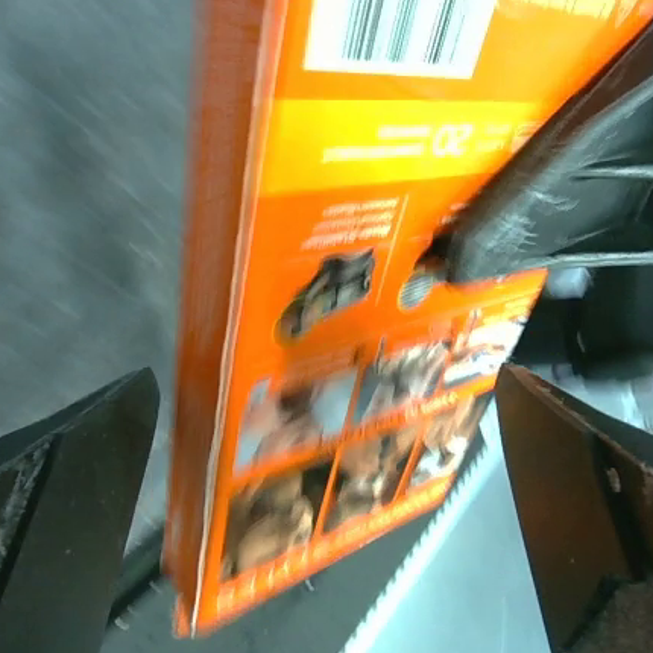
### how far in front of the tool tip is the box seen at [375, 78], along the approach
Approximately 0.2 inches.

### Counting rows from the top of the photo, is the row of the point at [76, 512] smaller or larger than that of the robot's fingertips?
Larger.

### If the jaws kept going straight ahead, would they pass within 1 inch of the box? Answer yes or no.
no

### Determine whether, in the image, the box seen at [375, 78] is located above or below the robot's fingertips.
Above.

